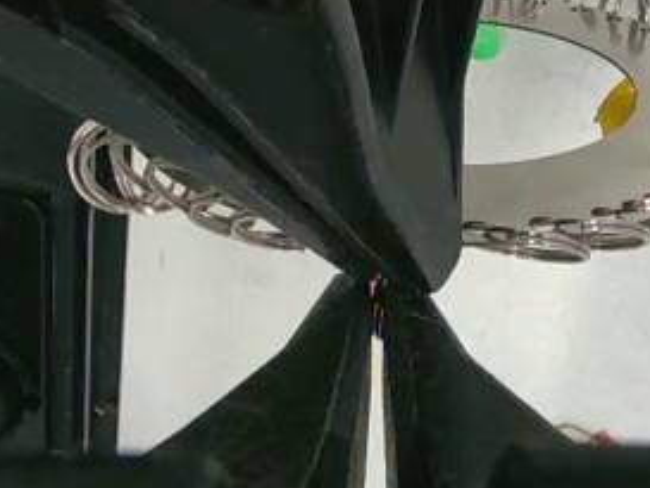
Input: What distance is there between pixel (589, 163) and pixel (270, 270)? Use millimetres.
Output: Around 242 mm.
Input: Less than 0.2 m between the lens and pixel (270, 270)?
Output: No.
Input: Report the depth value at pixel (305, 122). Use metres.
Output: Around 0.09 m.
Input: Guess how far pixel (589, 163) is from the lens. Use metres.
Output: Around 0.17 m.
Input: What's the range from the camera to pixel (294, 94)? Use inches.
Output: Around 3 in.
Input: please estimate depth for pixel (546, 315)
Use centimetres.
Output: Around 39 cm.
